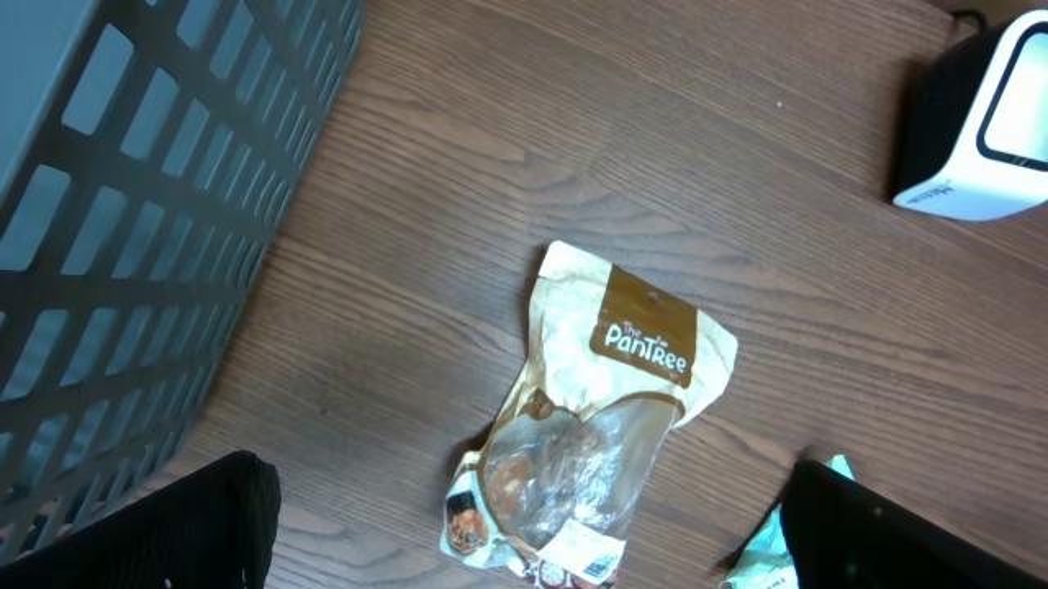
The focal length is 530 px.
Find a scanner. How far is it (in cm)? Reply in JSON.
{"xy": [981, 121], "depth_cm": 34.7}
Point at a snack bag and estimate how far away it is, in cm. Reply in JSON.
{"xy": [598, 434], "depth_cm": 33.5}
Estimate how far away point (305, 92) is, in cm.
28.2
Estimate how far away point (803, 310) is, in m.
0.401
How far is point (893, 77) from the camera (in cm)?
41.9
